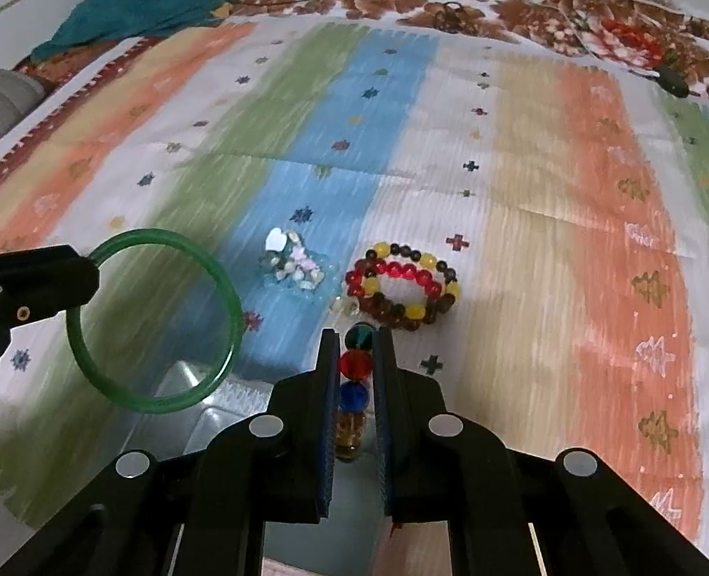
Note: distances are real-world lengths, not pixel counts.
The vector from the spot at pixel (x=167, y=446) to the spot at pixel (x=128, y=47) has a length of 790 mm.
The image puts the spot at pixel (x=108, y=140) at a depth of 479 mm.
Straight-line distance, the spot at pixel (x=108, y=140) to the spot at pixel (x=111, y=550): 568 mm.
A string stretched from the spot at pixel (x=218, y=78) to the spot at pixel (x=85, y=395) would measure 479 mm.
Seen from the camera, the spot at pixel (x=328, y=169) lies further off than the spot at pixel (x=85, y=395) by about 142 mm.
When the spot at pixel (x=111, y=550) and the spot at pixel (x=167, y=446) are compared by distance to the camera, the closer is the spot at pixel (x=111, y=550).
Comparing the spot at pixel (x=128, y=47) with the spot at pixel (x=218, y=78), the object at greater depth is the spot at pixel (x=128, y=47).
